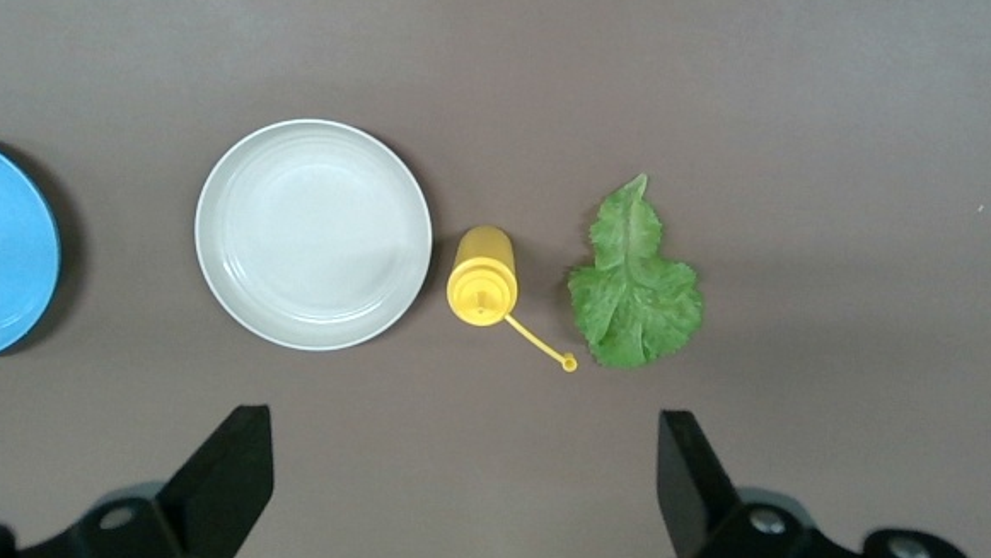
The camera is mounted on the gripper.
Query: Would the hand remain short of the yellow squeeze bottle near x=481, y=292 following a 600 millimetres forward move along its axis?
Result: No
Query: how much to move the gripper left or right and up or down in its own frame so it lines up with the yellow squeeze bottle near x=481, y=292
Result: Shift 0.8 centimetres to the left and 4.2 centimetres down.
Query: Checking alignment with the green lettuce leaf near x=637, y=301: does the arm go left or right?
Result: The answer is right.
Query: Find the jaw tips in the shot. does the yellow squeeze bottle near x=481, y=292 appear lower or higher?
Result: The yellow squeeze bottle near x=481, y=292 is higher in the shot.
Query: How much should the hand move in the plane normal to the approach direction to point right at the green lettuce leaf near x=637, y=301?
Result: To center the green lettuce leaf near x=637, y=301 on the tool axis, the gripper moves 12.3 centimetres to the right and 9.0 centimetres down.
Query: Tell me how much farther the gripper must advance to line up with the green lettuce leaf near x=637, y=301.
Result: Something like 40.9 centimetres.
